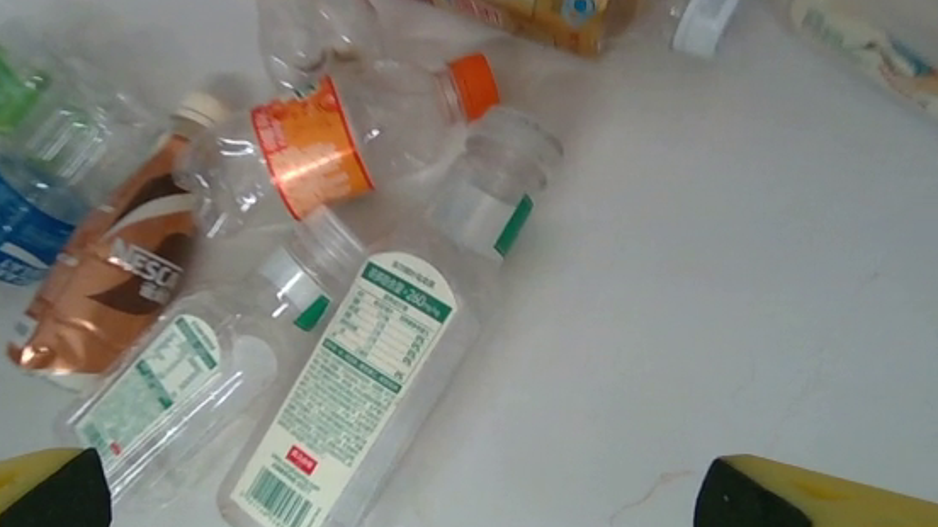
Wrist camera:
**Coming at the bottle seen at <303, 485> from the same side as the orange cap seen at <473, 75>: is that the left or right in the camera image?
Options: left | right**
right

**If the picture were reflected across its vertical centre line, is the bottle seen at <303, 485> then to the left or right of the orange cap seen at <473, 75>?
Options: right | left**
right

